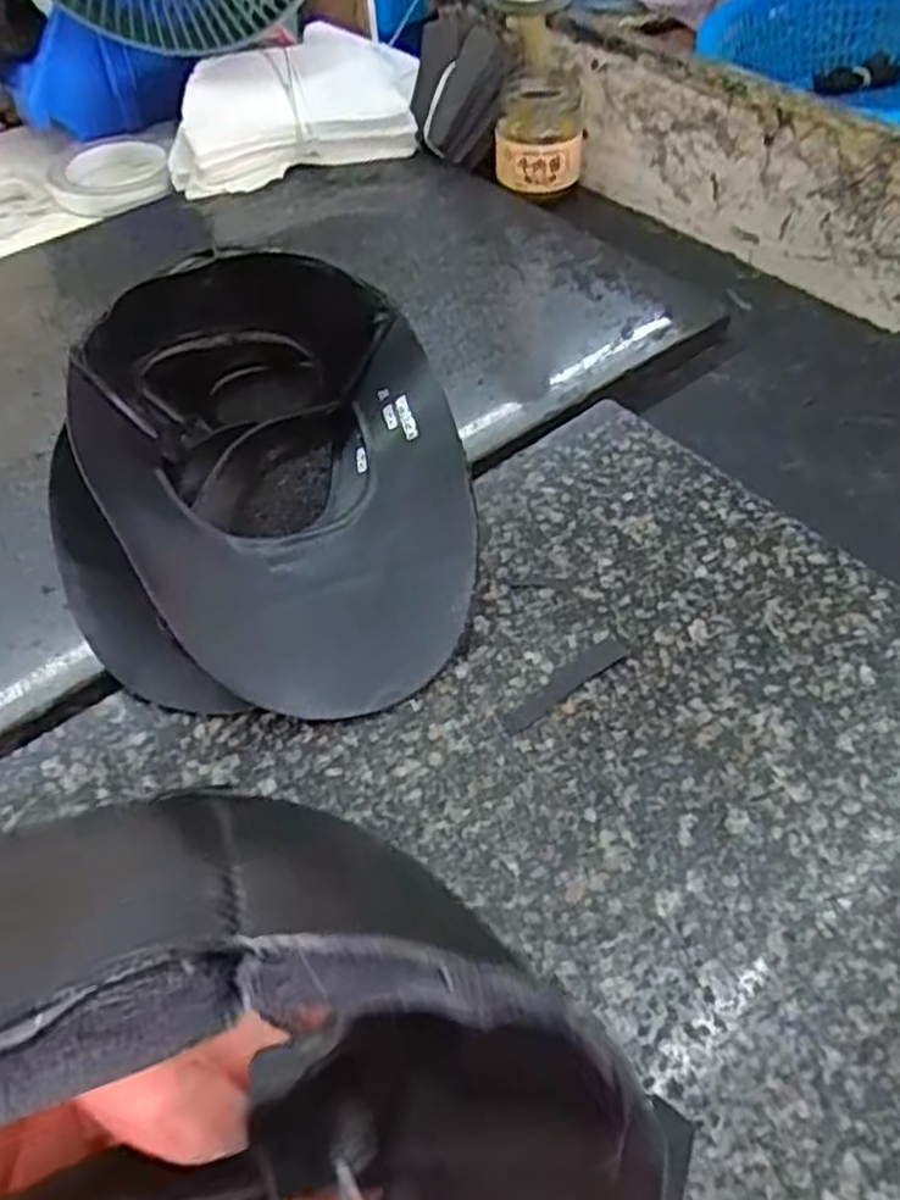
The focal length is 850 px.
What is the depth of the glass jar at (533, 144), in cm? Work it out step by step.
Edges: (538, 78), (538, 198)
Actual size ≈ 8.3 cm
Apparent size = 198 − 78 = 120 px
Depth = focal length × actual size ÷ apparent size = 850 × 8.3 ÷ 120 = 58.8 cm
